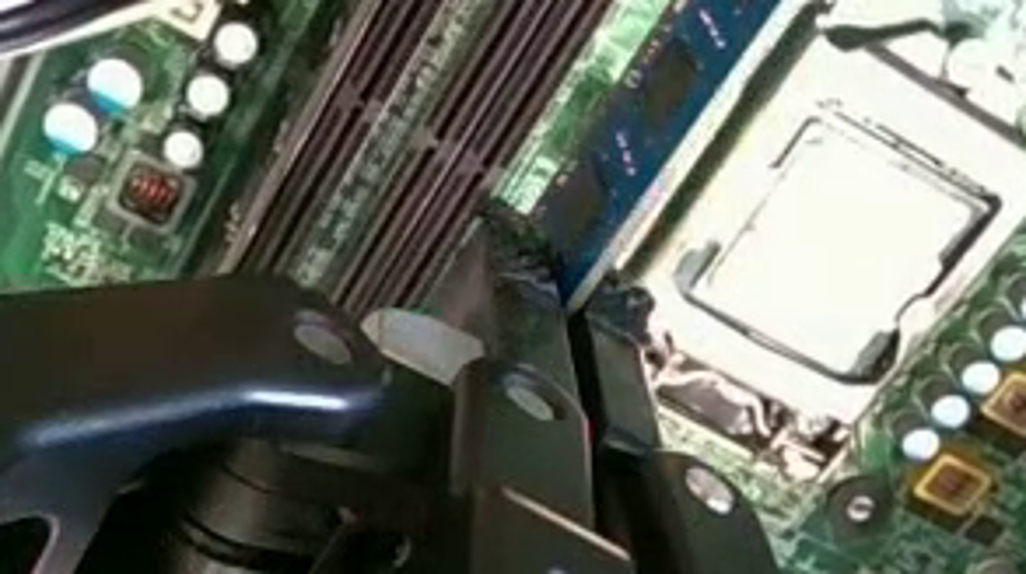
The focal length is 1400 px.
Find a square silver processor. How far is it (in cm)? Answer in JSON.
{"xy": [866, 194], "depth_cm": 20.9}
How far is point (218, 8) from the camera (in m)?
0.19
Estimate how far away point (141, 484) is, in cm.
10.8
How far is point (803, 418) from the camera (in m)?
0.23
